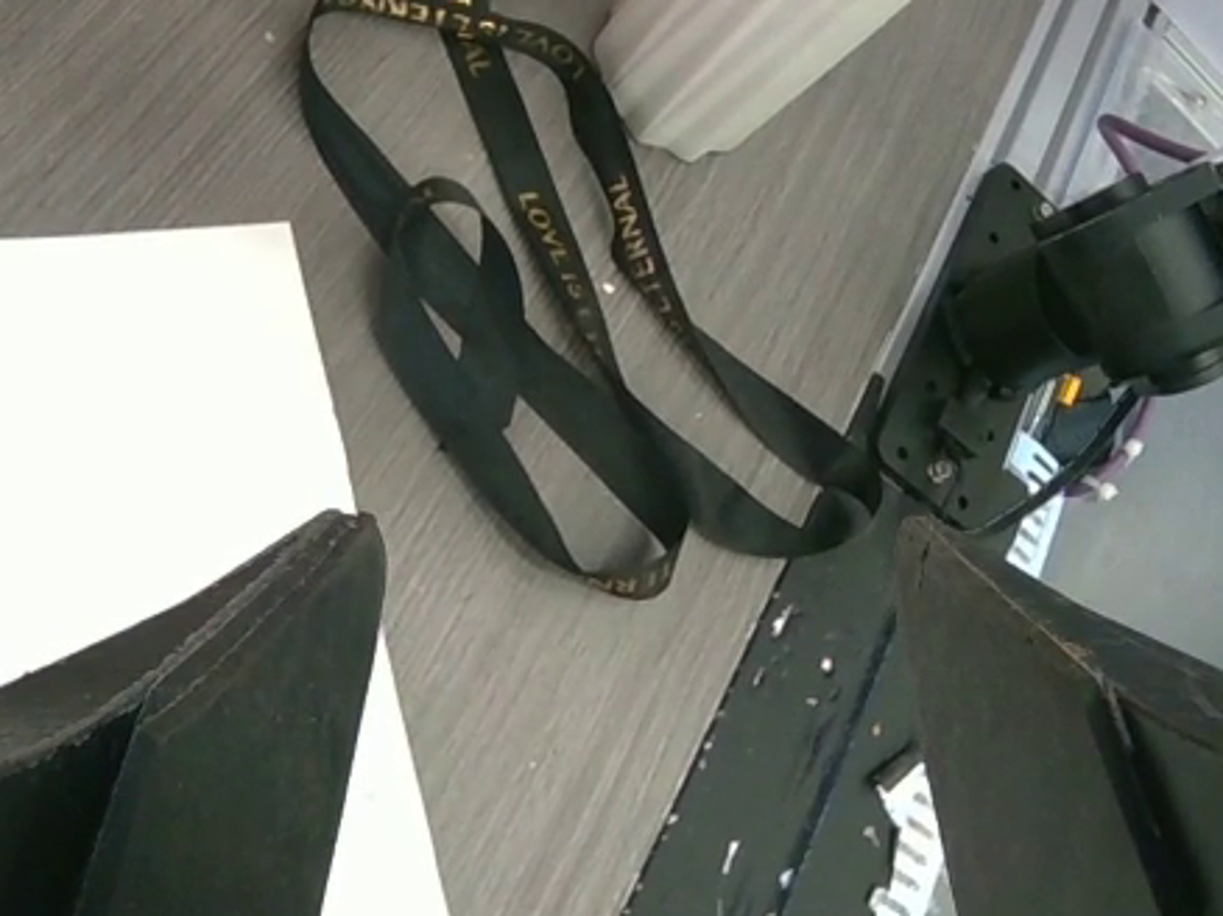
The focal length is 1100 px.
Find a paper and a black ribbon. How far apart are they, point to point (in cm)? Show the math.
Paper: at (29, 439), depth ≈ 33.9 cm
Black ribbon: at (464, 389), depth ≈ 41.2 cm
Difference in the image plane ≈ 12.4 cm
Depth difference = 41.2 - 33.9 = 7.3 cm
Straight-line distance = sqrt(difference in the image plane^2 + depth difference^2) = sqrt(12.4^2 + 7.3^2) = 14.4 cm
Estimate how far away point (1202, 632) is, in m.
0.580
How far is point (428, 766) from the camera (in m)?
0.375
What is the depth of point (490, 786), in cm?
38.3
